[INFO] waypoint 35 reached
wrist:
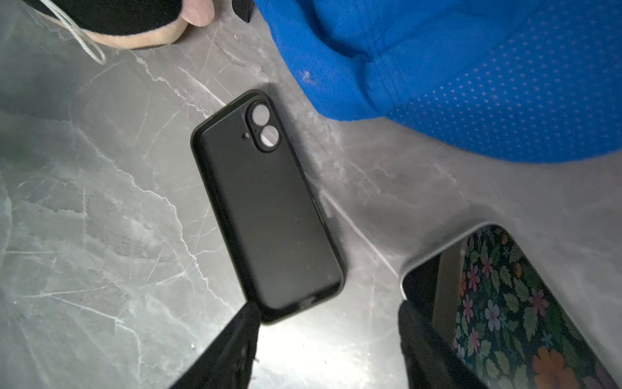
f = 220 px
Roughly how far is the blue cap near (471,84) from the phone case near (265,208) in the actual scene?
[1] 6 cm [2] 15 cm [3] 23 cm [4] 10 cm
2

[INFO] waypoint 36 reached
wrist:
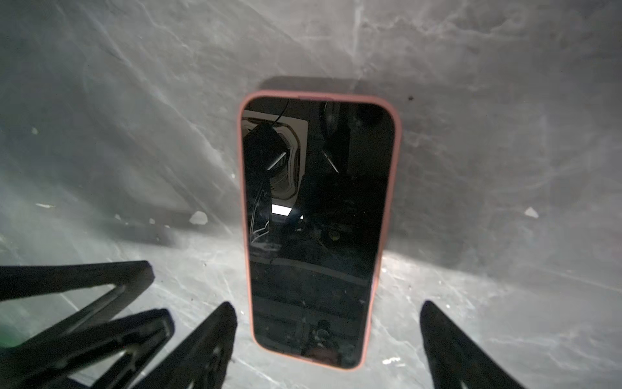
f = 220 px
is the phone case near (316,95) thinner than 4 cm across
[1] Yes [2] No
2

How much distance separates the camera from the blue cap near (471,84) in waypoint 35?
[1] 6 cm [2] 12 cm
2

